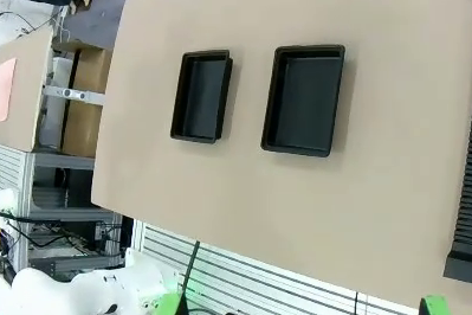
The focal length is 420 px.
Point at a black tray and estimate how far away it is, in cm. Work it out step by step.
Position in the image: (206, 71)
Opposite edges: (194, 141), (208, 51)
Size in the image = √((208 - 194)² + (141 - 51)²) = 91 px
True size ≈ 19.2 cm
Distance = focal length × true size / size in the image = 420 × 19.2 / 91 = 88.6 cm
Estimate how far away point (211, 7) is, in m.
0.881
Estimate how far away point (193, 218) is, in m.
0.878
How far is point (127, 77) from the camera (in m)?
1.032
